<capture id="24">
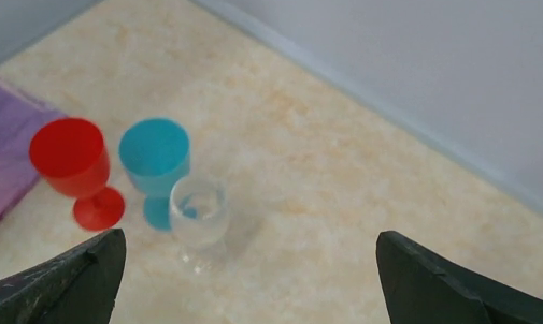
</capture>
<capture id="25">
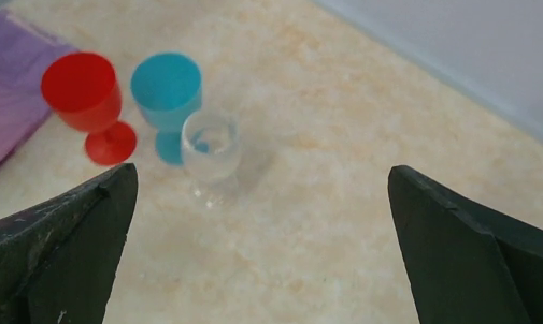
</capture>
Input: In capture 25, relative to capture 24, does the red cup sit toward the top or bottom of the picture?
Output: top
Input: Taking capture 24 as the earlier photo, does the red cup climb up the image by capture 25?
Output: yes
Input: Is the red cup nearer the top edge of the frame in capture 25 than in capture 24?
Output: yes
